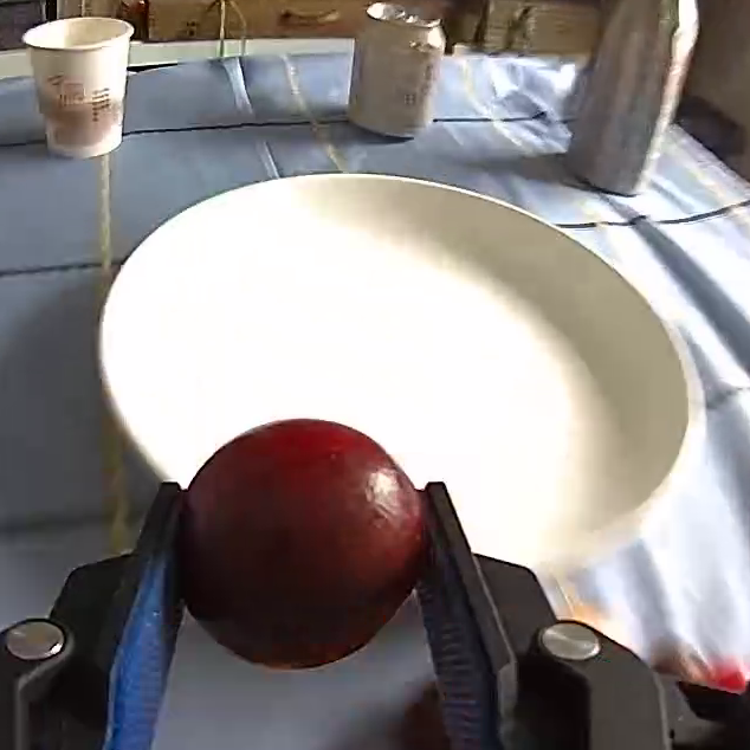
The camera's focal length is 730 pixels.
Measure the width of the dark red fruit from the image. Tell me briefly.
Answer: The width across the dark red fruit works out to 4.0 centimeters.
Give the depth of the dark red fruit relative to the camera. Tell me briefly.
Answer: Measured from the camera, the dark red fruit is 9.9 centimeters away.
